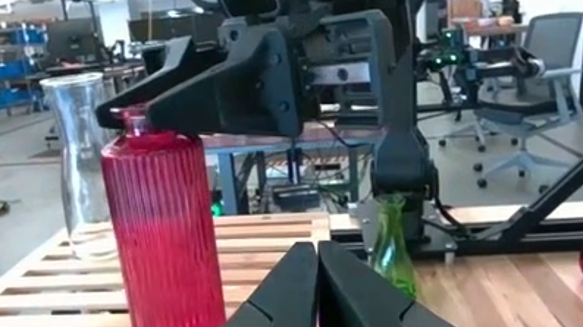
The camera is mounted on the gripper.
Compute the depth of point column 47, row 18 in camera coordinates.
Roughly 5.093 m.
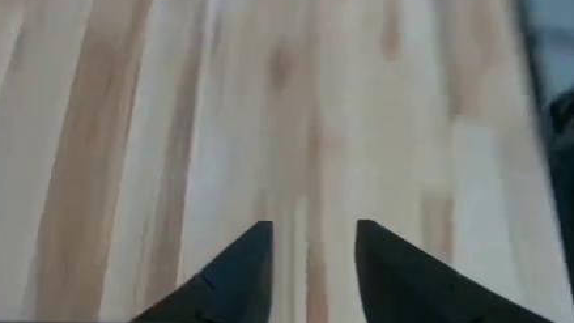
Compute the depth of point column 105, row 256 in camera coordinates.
Roughly 0.267 m.
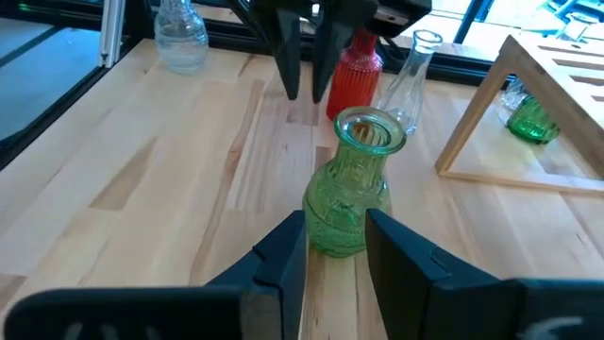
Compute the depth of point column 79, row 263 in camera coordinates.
Roughly 0.253 m.
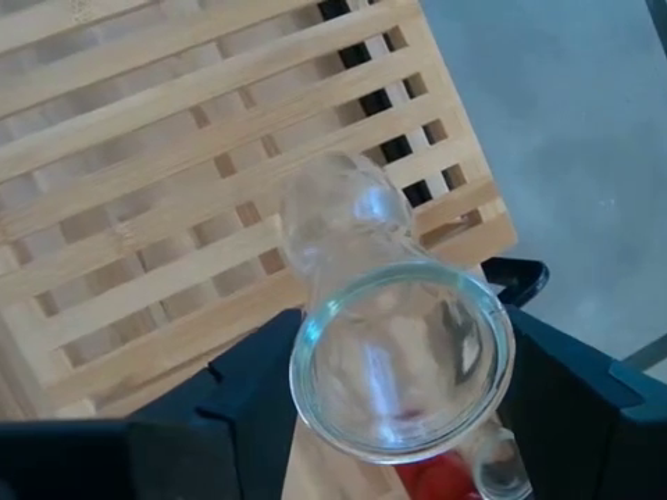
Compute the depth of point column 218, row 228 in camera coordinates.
Roughly 0.228 m.
